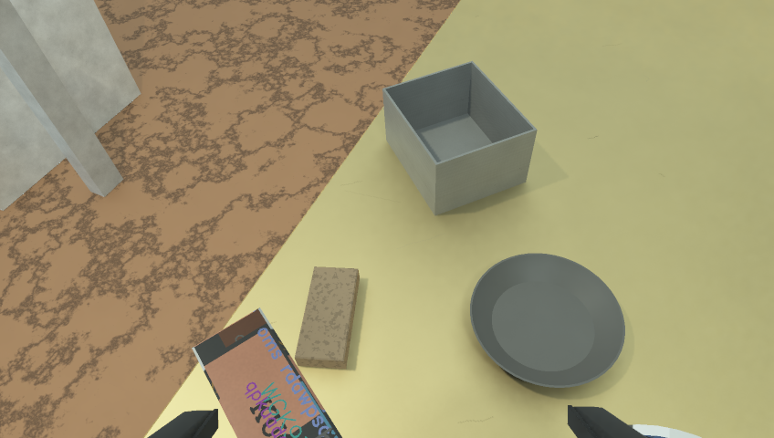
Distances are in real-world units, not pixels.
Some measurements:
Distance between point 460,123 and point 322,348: 23.2 cm
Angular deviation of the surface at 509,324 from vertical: 90°
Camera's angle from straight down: 39°
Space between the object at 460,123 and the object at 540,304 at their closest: 6.3 cm
